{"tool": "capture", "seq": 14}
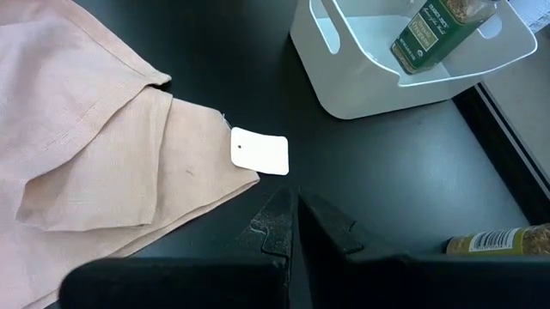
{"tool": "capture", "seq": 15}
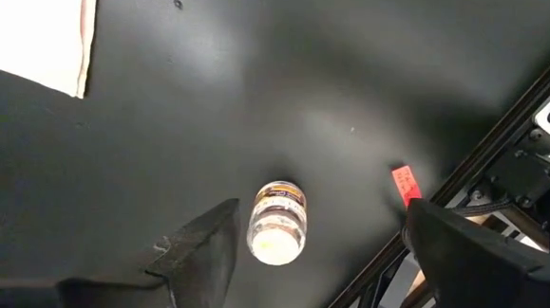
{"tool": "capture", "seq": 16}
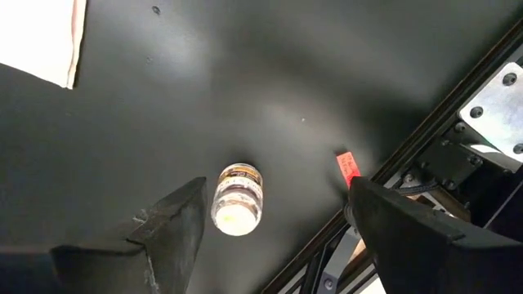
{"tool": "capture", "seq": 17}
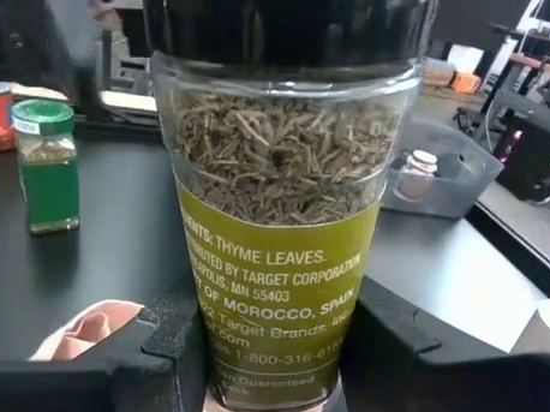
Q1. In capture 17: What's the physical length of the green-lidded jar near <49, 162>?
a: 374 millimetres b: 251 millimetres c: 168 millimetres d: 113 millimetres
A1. d

